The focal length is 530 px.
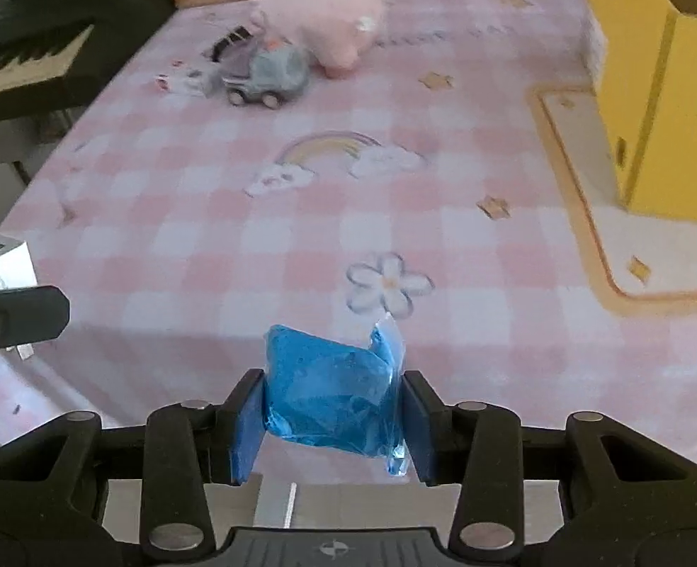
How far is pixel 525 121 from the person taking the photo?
0.32m

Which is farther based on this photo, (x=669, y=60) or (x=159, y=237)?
(x=159, y=237)

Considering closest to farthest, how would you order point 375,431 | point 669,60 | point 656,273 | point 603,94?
1. point 375,431
2. point 669,60
3. point 656,273
4. point 603,94

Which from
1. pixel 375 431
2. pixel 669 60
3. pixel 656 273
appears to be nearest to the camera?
pixel 375 431

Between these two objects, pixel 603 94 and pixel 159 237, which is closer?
pixel 159 237

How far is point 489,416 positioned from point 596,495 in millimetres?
32

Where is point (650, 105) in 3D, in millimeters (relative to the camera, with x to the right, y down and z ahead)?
(145, -83, 214)

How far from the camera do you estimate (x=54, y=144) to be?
38.47 inches

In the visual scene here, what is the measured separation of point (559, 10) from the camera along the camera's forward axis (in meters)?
0.45

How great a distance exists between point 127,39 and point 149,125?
18.7 centimetres

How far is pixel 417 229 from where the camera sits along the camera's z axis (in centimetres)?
26.8

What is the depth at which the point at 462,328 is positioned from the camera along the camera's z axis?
22.7 centimetres

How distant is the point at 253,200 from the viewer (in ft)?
0.97

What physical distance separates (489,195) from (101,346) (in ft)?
0.73

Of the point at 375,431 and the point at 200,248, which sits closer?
the point at 375,431

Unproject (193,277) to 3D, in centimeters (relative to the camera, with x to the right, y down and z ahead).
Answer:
(-7.9, -0.3, 26.3)

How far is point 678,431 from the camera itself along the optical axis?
0.27 m

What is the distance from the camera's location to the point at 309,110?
1.157 feet

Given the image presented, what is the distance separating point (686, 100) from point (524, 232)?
108 millimetres

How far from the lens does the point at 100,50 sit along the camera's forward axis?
45.9cm

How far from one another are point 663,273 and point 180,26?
1.667 ft

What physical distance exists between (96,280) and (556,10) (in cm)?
47.4

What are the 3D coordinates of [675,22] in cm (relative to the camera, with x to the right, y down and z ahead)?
(14.2, -10.9, 17.5)
